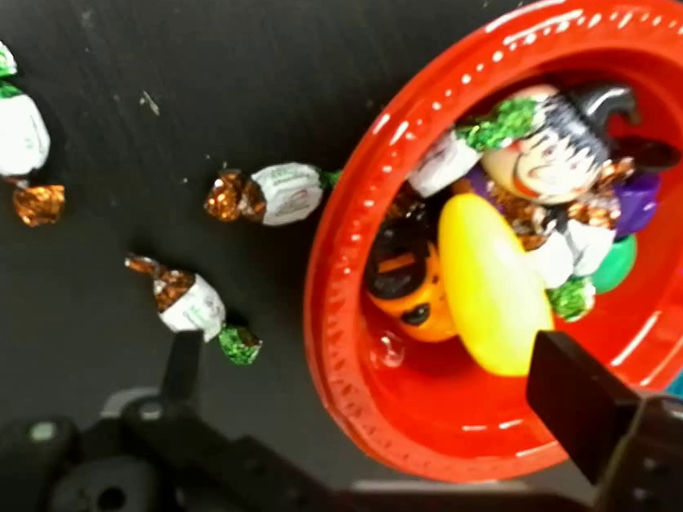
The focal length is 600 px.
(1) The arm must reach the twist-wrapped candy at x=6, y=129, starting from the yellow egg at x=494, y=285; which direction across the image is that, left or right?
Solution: left
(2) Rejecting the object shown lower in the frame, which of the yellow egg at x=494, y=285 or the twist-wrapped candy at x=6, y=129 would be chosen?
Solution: the twist-wrapped candy
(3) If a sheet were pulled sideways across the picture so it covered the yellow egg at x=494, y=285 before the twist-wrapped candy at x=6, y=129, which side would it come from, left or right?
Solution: right
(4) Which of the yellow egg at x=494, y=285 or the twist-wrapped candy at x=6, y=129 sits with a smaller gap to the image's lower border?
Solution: the yellow egg
